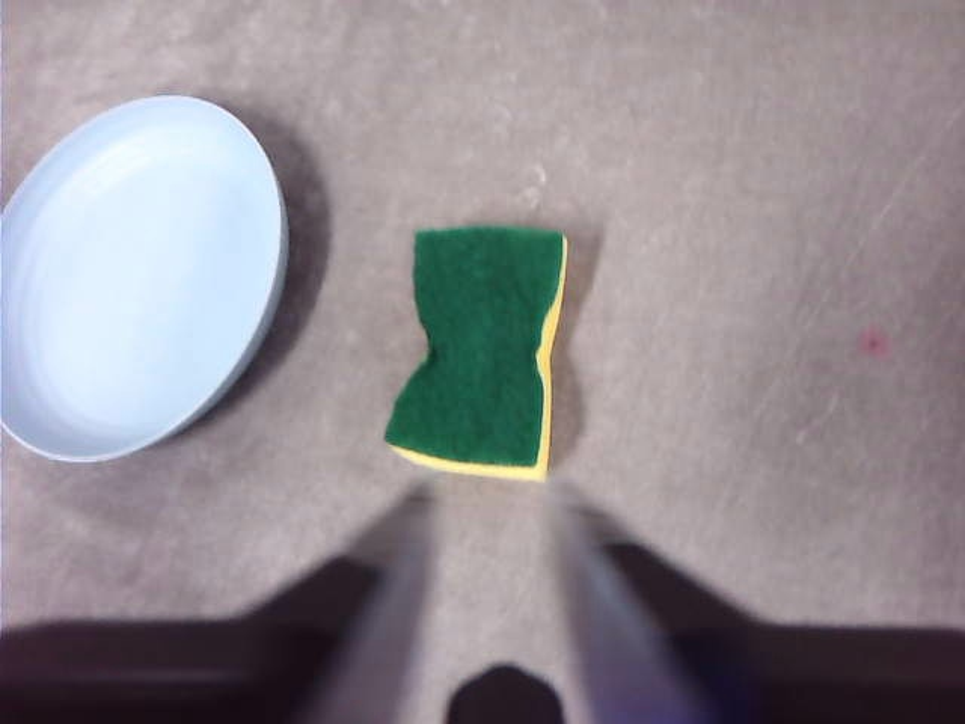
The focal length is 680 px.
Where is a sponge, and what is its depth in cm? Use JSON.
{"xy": [471, 414], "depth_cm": 27.0}
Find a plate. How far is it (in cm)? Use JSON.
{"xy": [145, 234], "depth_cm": 38.8}
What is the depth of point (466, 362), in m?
0.28
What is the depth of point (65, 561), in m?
0.36
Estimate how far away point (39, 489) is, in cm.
37.4
